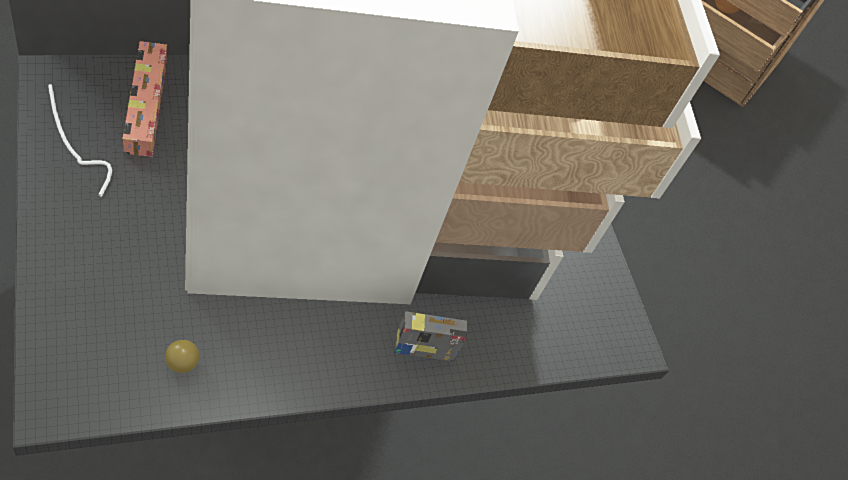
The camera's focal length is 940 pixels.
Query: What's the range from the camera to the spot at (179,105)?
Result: 4.9 feet
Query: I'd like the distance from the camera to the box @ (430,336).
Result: 4.2 feet
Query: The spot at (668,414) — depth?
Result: 7.4 feet
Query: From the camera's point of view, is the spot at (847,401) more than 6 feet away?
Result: Yes
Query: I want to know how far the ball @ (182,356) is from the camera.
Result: 4.0 feet
